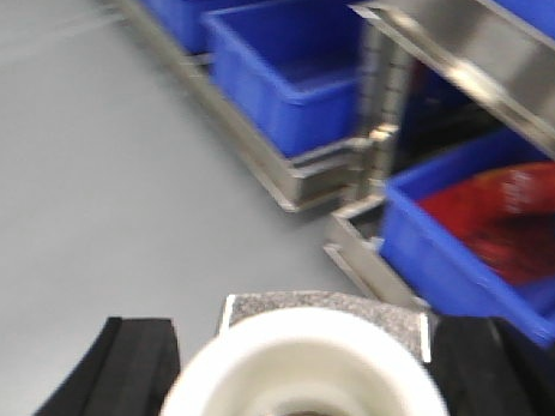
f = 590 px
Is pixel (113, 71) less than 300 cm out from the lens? yes
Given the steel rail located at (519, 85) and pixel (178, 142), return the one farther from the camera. pixel (178, 142)
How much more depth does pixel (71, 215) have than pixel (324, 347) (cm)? approximately 117.9 cm
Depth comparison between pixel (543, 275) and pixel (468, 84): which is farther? pixel (543, 275)
